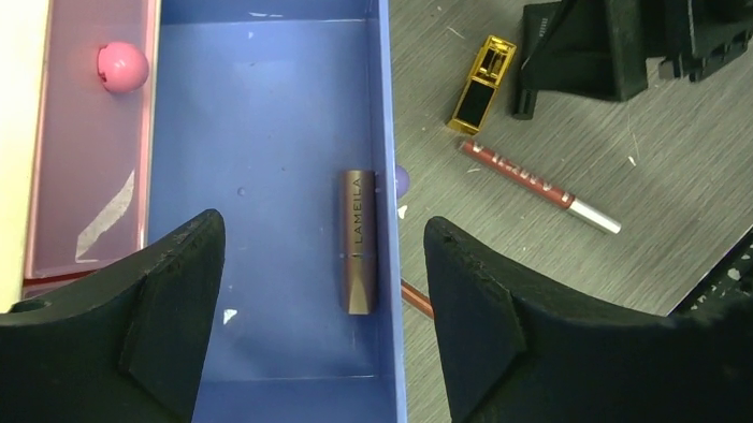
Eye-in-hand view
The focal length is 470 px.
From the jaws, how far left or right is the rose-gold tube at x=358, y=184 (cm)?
2 cm right
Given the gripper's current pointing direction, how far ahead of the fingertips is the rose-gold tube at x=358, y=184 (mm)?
77 mm
